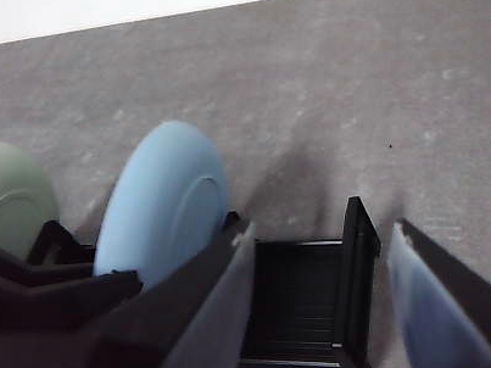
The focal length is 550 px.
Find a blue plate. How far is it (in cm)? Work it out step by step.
Position in the image: (162, 202)
Edge pixels: (137, 272), (202, 133)
Apparent size = sqrt((202 - 137)^2 + (272 - 133)^2) = 153 px
Actual size ≈ 10.6 cm
Distance = focal length * actual size / apparent size = 550 * 10.6 / 153 = 38.1 cm
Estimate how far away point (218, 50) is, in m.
0.756
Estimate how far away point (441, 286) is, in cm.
9.4
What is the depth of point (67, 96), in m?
0.790
